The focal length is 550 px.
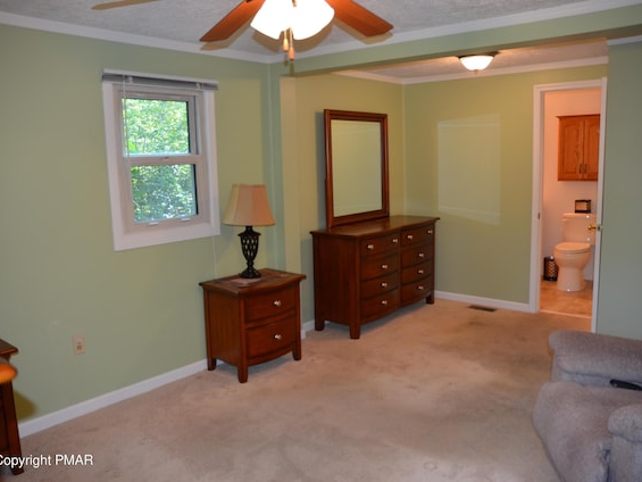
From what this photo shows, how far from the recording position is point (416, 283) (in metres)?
5.23

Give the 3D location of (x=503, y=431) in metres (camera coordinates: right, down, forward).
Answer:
(0.98, 1.02, 2.97)

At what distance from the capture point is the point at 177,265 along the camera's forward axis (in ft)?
12.3

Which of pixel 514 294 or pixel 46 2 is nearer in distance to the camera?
pixel 46 2

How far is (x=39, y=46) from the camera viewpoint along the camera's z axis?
2.95 m

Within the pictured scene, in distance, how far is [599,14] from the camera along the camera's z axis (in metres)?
2.78

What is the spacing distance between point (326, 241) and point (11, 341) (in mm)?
2433

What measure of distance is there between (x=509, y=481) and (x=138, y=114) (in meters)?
2.91

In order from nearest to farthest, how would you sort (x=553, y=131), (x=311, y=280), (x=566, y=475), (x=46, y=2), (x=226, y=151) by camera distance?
(x=566, y=475)
(x=46, y=2)
(x=226, y=151)
(x=311, y=280)
(x=553, y=131)

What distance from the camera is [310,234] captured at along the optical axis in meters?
4.73

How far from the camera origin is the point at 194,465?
2.71m

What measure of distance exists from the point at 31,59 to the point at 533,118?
4010 mm

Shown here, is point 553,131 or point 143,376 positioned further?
point 553,131

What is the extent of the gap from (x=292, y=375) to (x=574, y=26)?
2.67 metres

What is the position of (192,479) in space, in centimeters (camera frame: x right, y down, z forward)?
(-60, 112, 259)

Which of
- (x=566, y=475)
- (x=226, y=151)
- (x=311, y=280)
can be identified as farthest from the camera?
(x=311, y=280)

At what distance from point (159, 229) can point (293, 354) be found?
4.34ft

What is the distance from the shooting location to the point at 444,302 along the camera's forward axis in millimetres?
5590

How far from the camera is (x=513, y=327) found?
476cm

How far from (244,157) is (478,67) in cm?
193

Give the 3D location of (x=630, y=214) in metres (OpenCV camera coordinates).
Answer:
(2.00, -0.17, 3.62)

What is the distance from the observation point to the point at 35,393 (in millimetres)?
3052

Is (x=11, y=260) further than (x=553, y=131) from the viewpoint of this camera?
No
